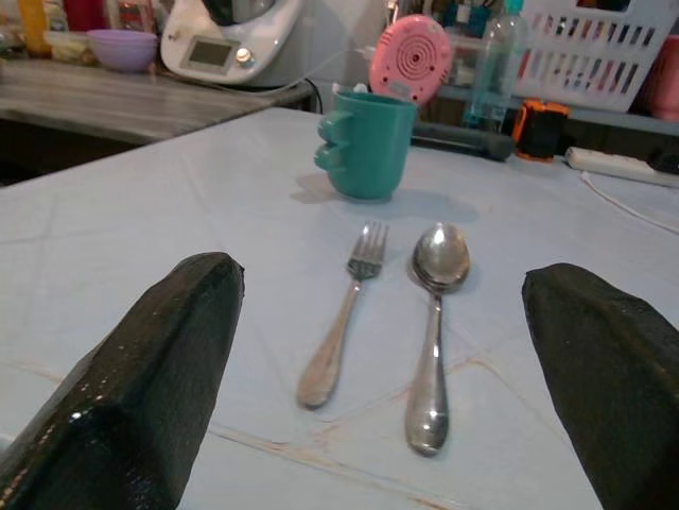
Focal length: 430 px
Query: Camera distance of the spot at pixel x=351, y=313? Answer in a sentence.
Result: The camera's distance to the spot at pixel x=351, y=313 comes out to 25.0 centimeters.
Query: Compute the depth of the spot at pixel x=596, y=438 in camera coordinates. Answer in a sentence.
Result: The camera is separated from the spot at pixel x=596, y=438 by 7.4 centimeters.
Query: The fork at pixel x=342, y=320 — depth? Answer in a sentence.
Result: The camera's distance to the fork at pixel x=342, y=320 comes out to 24.3 centimeters.
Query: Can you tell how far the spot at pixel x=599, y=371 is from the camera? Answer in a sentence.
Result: As far as I can tell, the spot at pixel x=599, y=371 is 7.3 centimeters from the camera.
